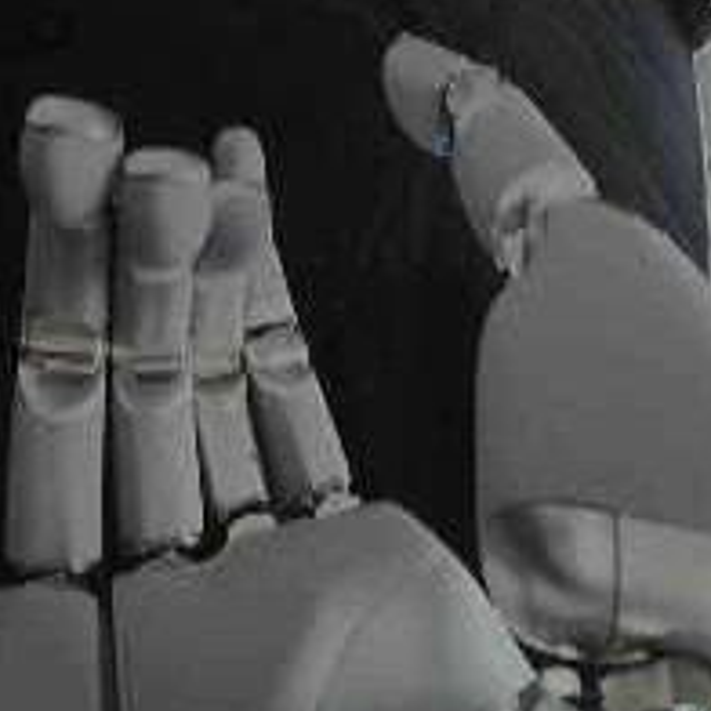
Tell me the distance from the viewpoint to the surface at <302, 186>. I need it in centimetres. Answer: Roughly 78.9 cm.
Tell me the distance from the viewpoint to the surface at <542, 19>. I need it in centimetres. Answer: Roughly 127.3 cm.
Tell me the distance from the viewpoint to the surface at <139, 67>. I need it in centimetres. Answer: Roughly 63.7 cm.
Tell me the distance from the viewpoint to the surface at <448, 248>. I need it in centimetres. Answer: Roughly 96.8 cm.
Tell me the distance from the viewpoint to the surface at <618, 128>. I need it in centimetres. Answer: Roughly 151.8 cm.
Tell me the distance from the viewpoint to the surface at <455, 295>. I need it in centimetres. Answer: Roughly 96.9 cm.
